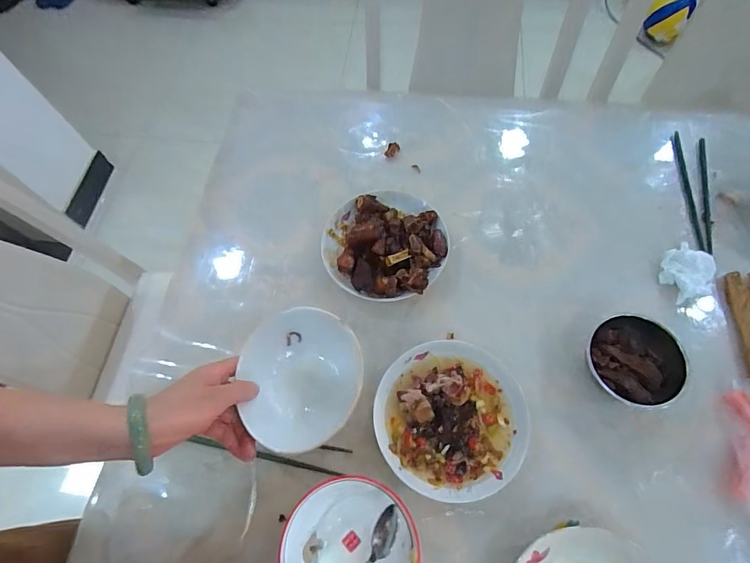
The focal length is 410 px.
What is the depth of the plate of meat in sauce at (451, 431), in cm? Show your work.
Opposite edges: (451, 338), (451, 503)
Real span ≈ 18.6 cm
Span in pixels = 503 − 338 = 165 px
Distance = focal length × real span / span in pixels = 410 × 18.6 / 165 = 46.2 cm
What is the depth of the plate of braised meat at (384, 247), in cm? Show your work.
Opposite edges: (320, 246), (449, 246)
Real span ≈ 17.4 cm
Span in pixels = 449 − 320 = 129 px
Distance = focal length × real span / span in pixels = 410 × 17.4 / 129 = 55.3 cm
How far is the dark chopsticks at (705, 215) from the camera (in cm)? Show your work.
Opposite edges: (677, 131), (699, 249)
Real span ≈ 17.2 cm
Span in pixels = √((699 − 677)² + (249 − 131)²) = 120 px
Distance = focal length × real span / span in pixels = 410 × 17.2 / 120 = 58.8 cm
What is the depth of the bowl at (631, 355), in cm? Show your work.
Opposite edges: (586, 359), (686, 360)
Real span ≈ 11.6 cm
Span in pixels = √((686 − 586)² + (360 − 359)²) = 100 px
Distance = focal length × real span / span in pixels = 410 × 11.6 / 100 = 47.6 cm
